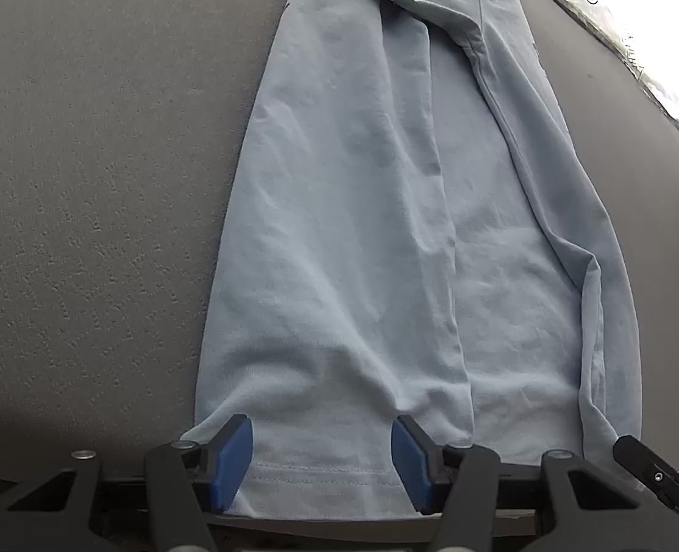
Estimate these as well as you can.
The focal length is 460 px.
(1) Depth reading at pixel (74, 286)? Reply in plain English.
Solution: Around 160 millimetres.
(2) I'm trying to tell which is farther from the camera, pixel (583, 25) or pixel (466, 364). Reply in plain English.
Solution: Pixel (583, 25) is further away.
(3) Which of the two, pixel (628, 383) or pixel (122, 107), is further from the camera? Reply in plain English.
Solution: Pixel (628, 383) is further.
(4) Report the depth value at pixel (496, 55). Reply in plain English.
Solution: Approximately 331 millimetres.
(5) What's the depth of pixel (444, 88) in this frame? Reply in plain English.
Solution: I'd estimate 312 millimetres.
